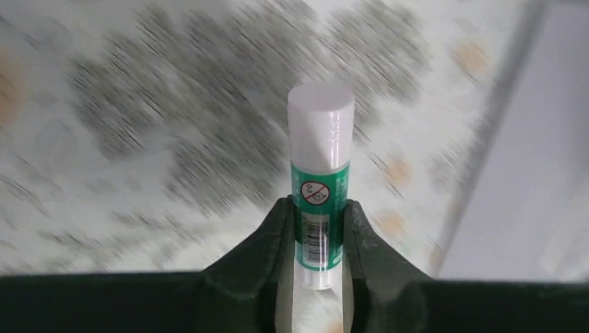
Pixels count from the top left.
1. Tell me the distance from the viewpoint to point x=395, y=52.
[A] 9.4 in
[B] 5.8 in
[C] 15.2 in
[B] 5.8 in
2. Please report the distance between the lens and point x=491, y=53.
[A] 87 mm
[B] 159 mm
[B] 159 mm
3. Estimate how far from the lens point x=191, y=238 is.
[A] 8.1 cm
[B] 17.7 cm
[B] 17.7 cm
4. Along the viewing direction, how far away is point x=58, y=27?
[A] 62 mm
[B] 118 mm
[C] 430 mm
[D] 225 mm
[B] 118 mm
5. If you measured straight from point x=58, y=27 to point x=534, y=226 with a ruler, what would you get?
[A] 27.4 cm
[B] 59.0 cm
[A] 27.4 cm
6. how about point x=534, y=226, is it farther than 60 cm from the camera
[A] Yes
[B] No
[B] No
